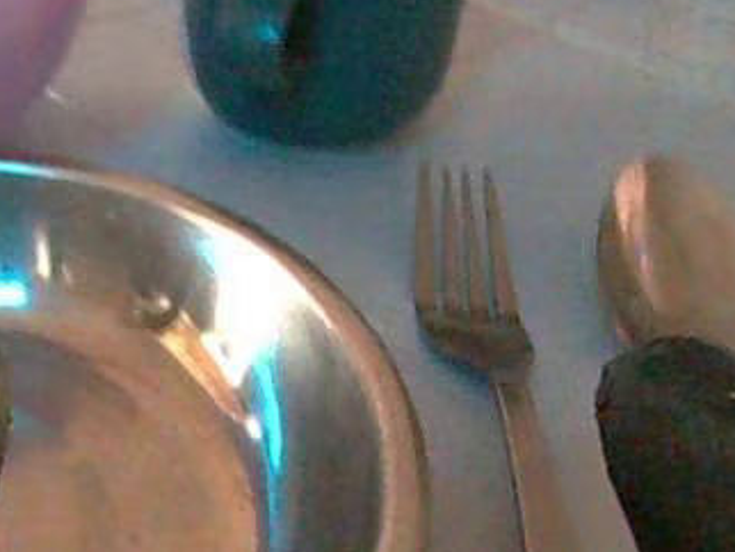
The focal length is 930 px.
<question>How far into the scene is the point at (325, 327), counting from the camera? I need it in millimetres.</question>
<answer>Roughly 142 mm.</answer>
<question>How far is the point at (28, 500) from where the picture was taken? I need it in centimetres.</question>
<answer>About 13.9 cm.</answer>
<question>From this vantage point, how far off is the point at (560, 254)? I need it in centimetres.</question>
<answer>22.8 cm from the camera.</answer>
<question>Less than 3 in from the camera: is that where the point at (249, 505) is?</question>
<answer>No</answer>
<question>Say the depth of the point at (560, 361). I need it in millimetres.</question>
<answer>The camera is 193 mm from the point at (560, 361).</answer>
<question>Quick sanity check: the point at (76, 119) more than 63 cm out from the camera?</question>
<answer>No</answer>
